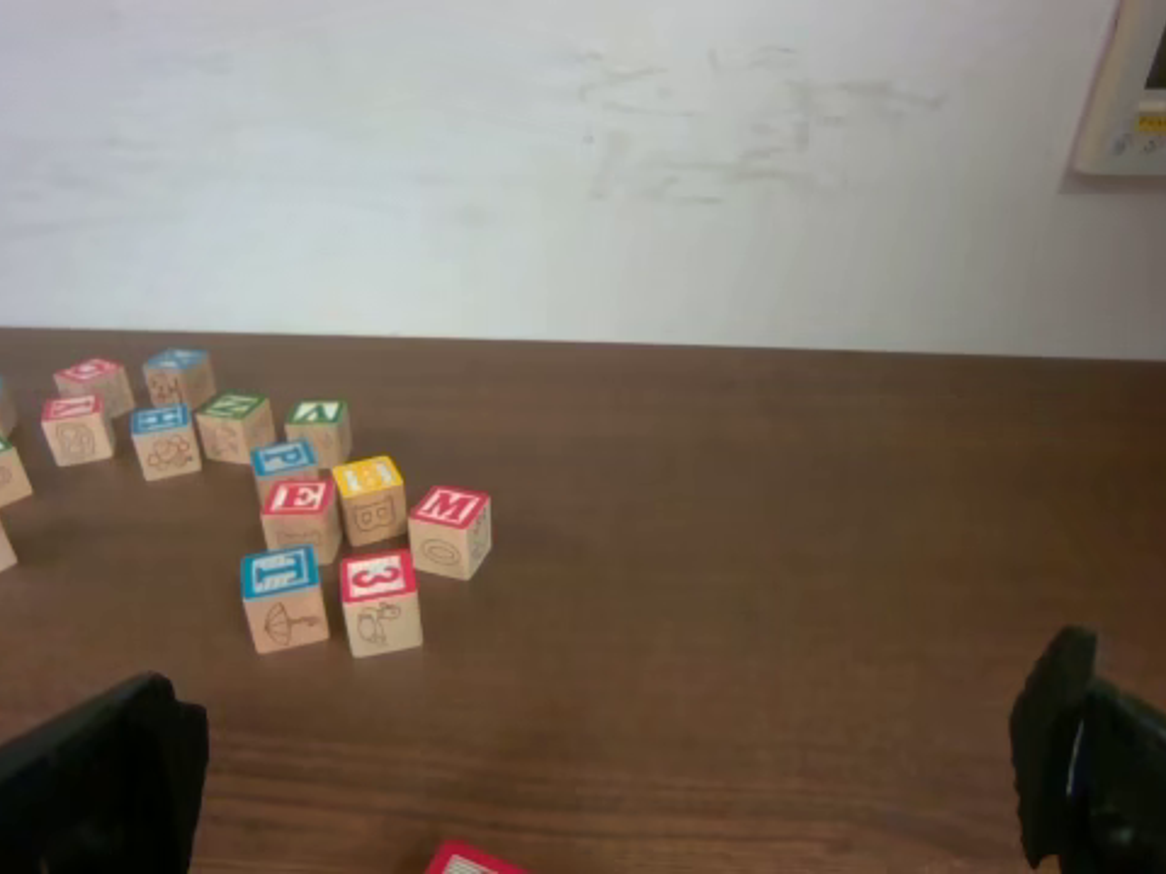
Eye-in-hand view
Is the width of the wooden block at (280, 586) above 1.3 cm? Yes
